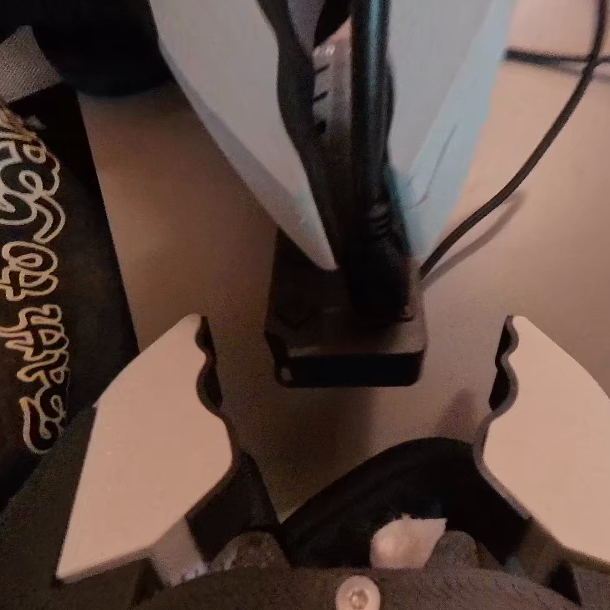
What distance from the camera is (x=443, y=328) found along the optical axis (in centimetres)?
16.3

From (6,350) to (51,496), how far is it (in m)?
0.167

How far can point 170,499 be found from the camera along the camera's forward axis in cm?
6.7

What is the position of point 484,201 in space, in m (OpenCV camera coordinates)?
(0.087, -0.049, 0.177)

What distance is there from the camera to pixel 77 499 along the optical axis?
2.74 inches

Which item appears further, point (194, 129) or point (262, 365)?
point (194, 129)

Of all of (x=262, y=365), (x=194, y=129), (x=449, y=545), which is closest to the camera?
(x=449, y=545)

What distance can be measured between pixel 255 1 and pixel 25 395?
0.664 ft

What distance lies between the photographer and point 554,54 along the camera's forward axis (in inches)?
7.58

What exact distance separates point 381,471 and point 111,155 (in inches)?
8.14

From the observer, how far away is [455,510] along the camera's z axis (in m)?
0.124

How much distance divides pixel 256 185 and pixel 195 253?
0.388 feet

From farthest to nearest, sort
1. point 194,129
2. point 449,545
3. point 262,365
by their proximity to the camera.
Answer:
1. point 194,129
2. point 262,365
3. point 449,545

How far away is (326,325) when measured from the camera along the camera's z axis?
0.099m

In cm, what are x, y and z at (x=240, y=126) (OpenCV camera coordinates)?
(-1.1, -3.4, 7.9)

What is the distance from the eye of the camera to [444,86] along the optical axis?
6.4 centimetres

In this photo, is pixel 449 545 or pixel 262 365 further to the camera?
pixel 262 365

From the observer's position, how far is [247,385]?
0.172 metres

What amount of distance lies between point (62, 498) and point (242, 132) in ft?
0.240

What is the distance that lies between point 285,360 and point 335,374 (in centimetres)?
1.3

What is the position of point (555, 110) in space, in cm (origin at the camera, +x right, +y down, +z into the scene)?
(12.7, -9.7, 18.5)

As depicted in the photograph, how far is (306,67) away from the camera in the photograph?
3.28 inches
